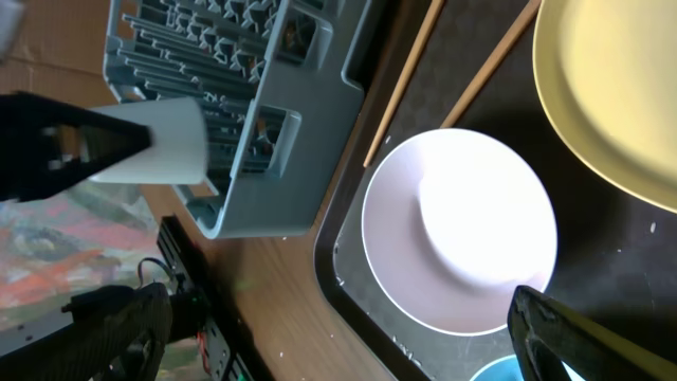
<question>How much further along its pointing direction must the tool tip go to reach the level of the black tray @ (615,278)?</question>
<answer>about 2.9 inches</answer>
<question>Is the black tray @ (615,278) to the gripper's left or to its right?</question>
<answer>right</answer>
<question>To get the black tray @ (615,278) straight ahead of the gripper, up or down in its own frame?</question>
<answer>down</answer>
